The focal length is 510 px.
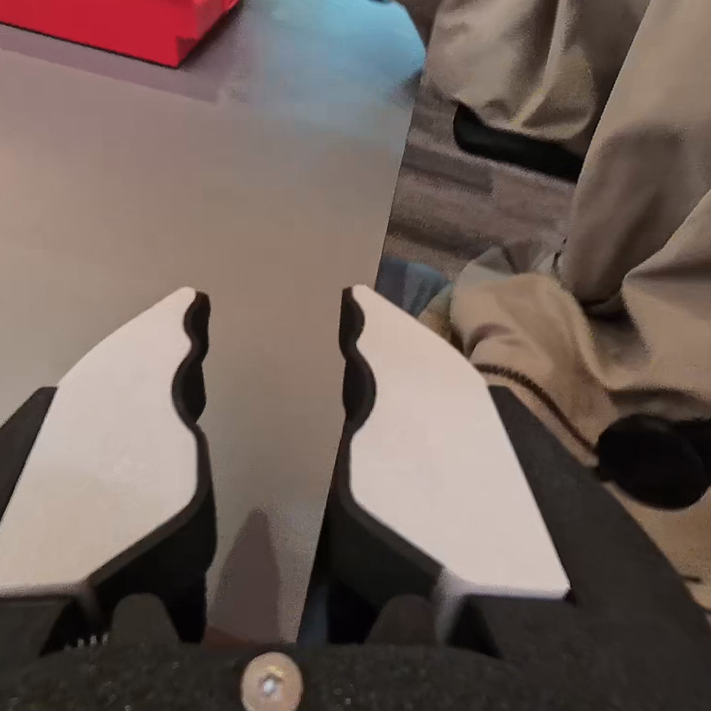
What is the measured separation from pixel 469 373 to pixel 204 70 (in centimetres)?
38.1

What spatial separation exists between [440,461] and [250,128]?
32.5 centimetres

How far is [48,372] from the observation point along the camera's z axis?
0.654 feet

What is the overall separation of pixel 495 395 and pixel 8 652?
0.080 meters

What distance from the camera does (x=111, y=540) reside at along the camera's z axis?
0.064 meters

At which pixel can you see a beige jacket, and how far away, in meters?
(660, 52), 0.276 meters

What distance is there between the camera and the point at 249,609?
17.3 cm

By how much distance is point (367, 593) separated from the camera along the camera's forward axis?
0.079m

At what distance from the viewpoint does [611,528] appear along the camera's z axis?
0.075 meters

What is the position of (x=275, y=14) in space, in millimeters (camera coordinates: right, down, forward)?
(-77, -323, 462)

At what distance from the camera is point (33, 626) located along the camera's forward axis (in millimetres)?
54

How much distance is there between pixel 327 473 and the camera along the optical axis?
210mm

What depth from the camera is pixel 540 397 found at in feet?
0.890

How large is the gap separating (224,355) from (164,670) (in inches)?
7.36

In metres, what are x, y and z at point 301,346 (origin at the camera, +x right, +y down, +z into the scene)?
(-0.027, -0.005, 0.243)
